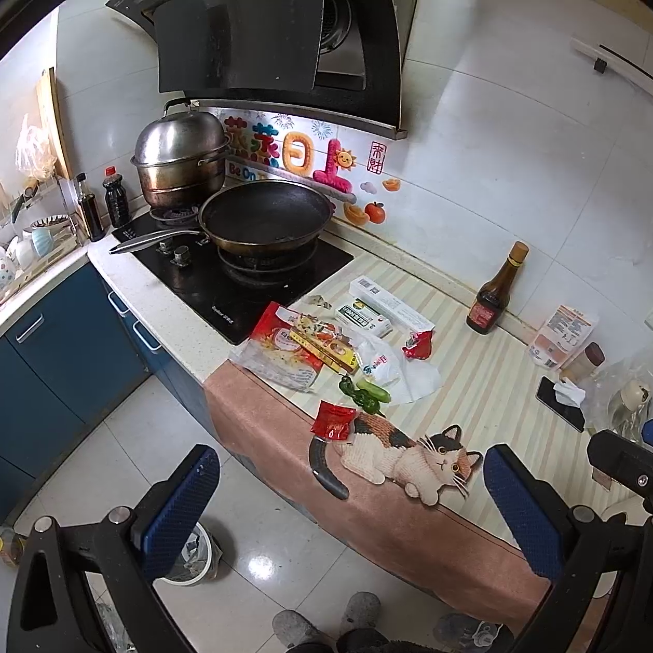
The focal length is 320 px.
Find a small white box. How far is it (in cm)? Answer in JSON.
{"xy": [393, 308], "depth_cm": 66.8}
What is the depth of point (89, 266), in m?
0.751
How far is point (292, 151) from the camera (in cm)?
76.8
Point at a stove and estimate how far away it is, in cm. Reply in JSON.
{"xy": [225, 289], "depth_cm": 67.3}
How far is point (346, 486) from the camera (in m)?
0.460
